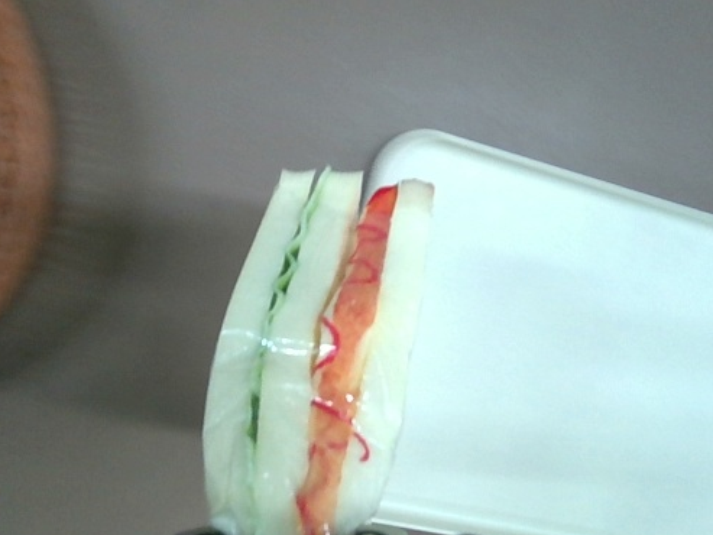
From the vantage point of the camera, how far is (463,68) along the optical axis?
35.2cm

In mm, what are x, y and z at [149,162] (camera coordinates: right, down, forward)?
(-125, -63, 344)

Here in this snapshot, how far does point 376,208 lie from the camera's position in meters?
0.148

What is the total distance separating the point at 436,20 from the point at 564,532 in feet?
1.224

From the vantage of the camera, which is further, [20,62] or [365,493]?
[20,62]

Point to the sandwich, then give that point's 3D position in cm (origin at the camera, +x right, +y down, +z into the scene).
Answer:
[317, 408], at (-0.8, 3.0, 12.0)

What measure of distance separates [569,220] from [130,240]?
0.283 metres

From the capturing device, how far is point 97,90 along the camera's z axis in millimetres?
334

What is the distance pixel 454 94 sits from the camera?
35.4 centimetres

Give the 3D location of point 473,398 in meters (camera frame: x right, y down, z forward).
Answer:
(0.082, 0.091, 0.387)

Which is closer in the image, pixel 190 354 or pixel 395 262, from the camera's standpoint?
pixel 395 262

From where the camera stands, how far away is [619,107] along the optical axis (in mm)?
364

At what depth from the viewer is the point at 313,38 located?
34.2 centimetres

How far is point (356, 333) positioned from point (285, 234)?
0.034 meters

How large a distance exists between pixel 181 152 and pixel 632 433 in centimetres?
36.8

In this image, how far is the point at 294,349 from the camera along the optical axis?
0.125 meters

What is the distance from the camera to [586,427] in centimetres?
39.8
